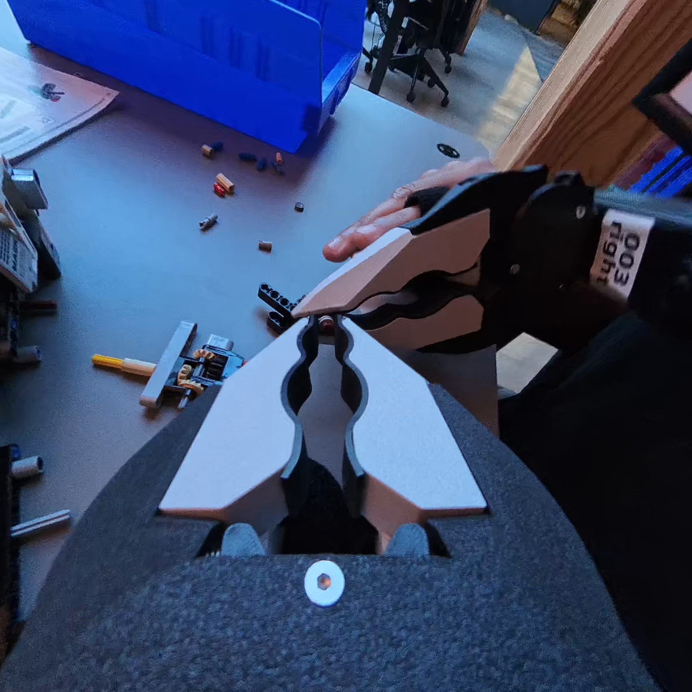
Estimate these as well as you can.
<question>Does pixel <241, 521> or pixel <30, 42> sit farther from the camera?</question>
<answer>pixel <30, 42></answer>
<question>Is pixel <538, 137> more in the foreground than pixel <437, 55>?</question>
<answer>yes</answer>
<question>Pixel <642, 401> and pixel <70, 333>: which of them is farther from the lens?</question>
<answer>pixel <642, 401></answer>
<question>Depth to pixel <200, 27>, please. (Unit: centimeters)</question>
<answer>26.1 centimetres</answer>
